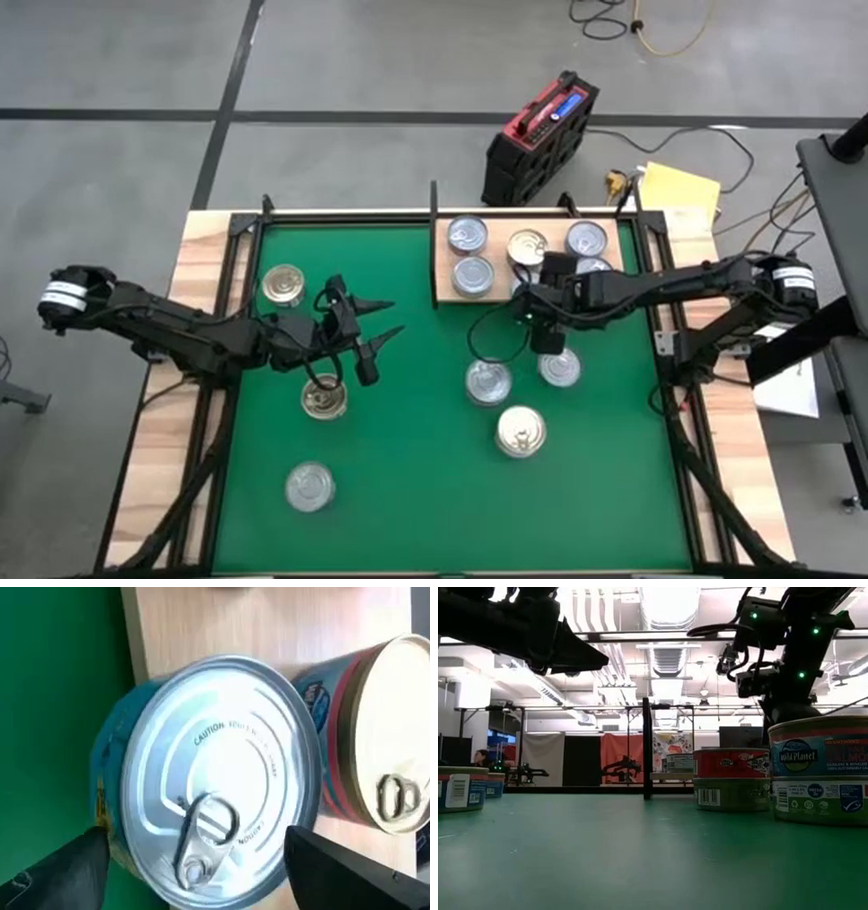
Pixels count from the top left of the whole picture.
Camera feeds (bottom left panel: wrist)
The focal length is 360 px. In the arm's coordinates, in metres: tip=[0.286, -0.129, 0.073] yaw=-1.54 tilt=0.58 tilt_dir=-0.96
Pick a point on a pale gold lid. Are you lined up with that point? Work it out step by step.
Pale gold lid: at (399, 731)
Spot straight below the gripper: (196, 841)
Error right in the picture ≈ 0.099 m
Error up in the picture ≈ 0.039 m
Picture right, in the arm's axes = (cos(yaw), sin(yaw)) = (cos(-1.54), sin(-1.54)) = (0.031, -1.000)
Picture up, in the arm's axes = (-sin(yaw), cos(yaw)) = (1.000, 0.031)
Move = error right · picture right + error up · picture up = 0.099 · (0.031, -1.000) + 0.039 · (1.000, 0.031) = (0.042, -0.098) m
Target = tip + move = (0.286, -0.129) + (0.042, -0.098) = (0.328, -0.227) m
Length of the move = √(0.042² + (-0.098)²) = 0.107 m
Lined up (within 0.02 m)? 0.107 ≥ 0.02, so no
